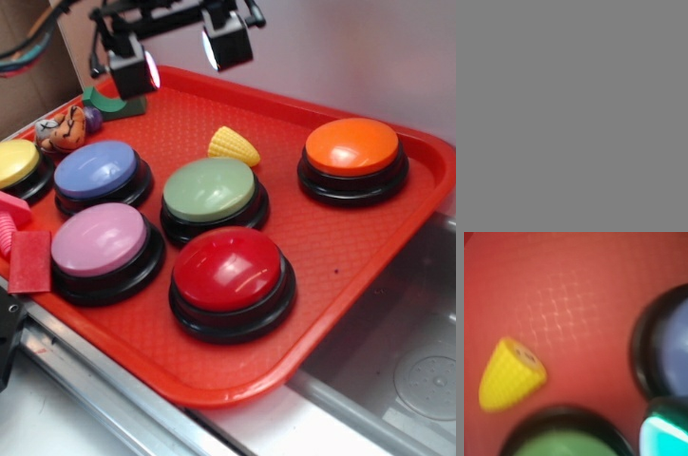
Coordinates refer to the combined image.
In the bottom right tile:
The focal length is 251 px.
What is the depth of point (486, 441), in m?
0.158
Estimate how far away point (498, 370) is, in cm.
13.8
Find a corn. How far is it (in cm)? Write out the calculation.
Location: (510, 375)
Edges: (497, 411), (528, 349)
Size in the image = sqrt((528 - 497)^2 + (411 - 349)^2) = 69 px
Physical size: about 4.1 cm
Distance from the camera = focal length * physical size / size in the image = 251 * 4.1 / 69 = 14.9 cm
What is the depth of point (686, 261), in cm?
15.7
